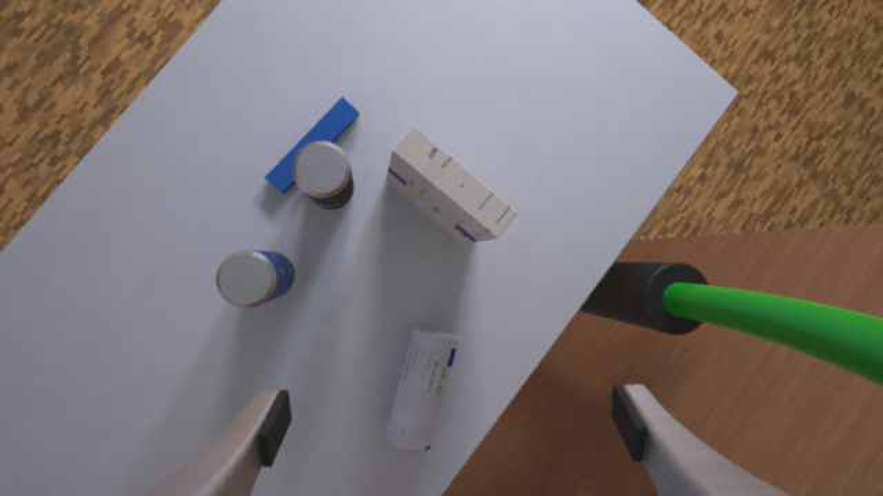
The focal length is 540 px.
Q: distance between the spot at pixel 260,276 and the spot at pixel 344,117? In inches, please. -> 8.7 inches
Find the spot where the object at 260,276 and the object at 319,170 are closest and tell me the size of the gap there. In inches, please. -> 2.7 inches
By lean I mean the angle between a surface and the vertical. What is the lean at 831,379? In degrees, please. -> 0 deg
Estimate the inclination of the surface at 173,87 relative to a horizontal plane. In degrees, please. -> 0 deg
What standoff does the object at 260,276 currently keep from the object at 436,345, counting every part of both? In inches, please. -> 5.7 inches
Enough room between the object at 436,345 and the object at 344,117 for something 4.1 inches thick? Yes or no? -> Yes
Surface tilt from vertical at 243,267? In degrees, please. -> 90 deg
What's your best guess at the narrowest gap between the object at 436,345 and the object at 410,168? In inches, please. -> 4.1 inches
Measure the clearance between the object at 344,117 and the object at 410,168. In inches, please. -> 2.8 inches
